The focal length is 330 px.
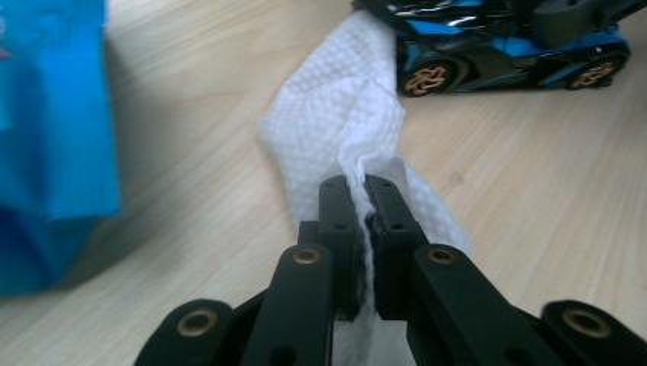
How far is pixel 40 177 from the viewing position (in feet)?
0.218

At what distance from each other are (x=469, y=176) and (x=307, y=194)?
2.94 inches

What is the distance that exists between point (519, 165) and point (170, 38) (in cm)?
16.0

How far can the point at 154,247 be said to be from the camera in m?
0.104

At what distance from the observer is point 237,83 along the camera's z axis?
13.6 centimetres

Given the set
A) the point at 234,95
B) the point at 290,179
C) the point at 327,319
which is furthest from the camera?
the point at 234,95

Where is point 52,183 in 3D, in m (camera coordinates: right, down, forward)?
(-0.056, 0.000, 0.068)

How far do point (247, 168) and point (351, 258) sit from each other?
0.217ft

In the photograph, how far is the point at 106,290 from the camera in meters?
0.097

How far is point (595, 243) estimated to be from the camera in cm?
13.3

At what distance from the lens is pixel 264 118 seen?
0.127 metres

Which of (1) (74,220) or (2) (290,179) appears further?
(2) (290,179)

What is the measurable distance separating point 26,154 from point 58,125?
1.2 cm

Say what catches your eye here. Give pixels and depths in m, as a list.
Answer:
- wipe (344, 115): 0.104 m
- car (495, 46): 0.134 m

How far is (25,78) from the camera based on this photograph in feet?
0.247

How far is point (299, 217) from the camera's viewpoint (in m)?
0.108

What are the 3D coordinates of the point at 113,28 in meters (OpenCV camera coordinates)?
(-0.088, -0.065, 0.137)

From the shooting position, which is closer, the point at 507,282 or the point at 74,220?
the point at 74,220
